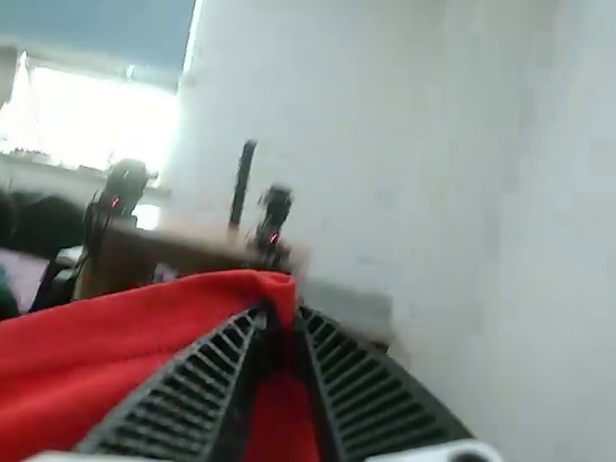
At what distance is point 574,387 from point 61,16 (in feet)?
10.008

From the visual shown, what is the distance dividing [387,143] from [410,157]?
0.145 meters

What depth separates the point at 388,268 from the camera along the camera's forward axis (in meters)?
2.666

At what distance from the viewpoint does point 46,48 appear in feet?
9.459

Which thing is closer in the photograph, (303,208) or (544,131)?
(544,131)

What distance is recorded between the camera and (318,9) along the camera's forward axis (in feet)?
8.775

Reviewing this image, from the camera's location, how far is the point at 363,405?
91mm

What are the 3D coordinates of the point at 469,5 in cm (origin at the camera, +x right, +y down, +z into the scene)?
(76.4, -107.0, 237.3)

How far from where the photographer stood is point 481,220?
1848 mm

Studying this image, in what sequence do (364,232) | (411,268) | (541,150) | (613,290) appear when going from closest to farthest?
(613,290) → (541,150) → (411,268) → (364,232)

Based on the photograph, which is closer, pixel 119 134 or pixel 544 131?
pixel 544 131

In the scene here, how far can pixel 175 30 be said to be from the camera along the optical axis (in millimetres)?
2786

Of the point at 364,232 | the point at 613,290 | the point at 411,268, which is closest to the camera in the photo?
the point at 613,290

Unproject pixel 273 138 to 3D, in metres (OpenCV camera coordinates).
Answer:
(-0.188, -0.503, 2.737)

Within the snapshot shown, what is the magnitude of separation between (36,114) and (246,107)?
4.096ft

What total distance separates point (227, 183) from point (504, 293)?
5.362ft

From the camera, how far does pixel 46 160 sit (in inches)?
113.96

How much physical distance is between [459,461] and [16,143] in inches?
134.41

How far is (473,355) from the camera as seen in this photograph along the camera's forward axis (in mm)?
1719

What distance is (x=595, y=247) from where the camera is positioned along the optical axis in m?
1.257

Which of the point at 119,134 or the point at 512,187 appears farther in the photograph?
the point at 119,134

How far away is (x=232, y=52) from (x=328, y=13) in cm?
55.6

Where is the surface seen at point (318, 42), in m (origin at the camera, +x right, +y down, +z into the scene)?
(0.054, -1.005, 2.684)
